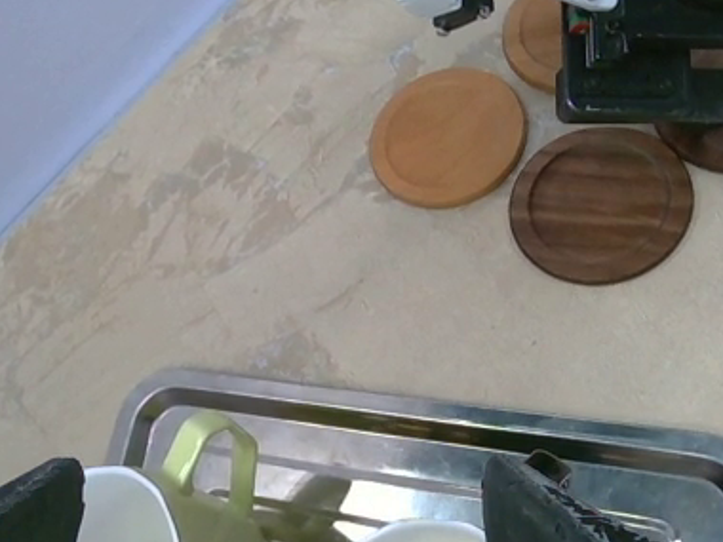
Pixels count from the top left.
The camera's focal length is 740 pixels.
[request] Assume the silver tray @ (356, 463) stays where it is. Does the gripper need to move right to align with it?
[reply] yes
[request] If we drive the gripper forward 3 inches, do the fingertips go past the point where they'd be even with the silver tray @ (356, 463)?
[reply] no
